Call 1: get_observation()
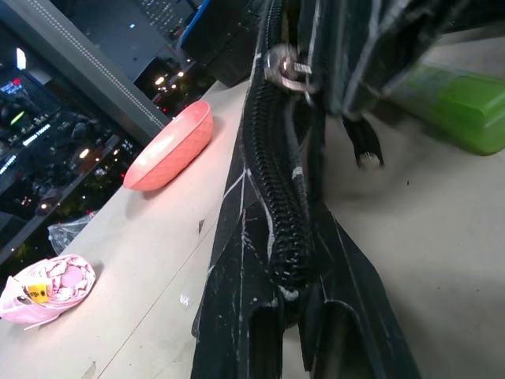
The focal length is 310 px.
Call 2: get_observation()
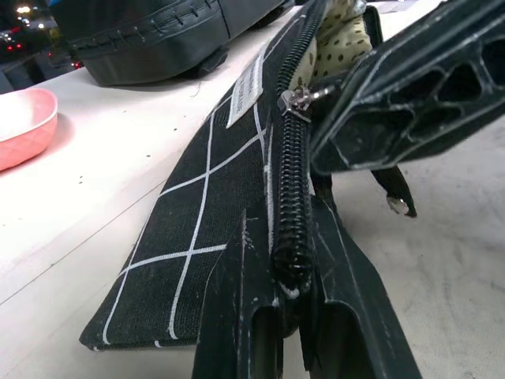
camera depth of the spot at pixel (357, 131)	3 inches.
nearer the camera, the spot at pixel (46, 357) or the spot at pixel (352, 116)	The spot at pixel (352, 116).
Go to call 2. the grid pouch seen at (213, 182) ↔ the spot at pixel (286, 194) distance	3 inches.
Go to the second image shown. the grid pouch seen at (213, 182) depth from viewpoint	5 inches.
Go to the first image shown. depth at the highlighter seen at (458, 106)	5 inches.
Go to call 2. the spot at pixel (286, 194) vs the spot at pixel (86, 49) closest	The spot at pixel (286, 194).
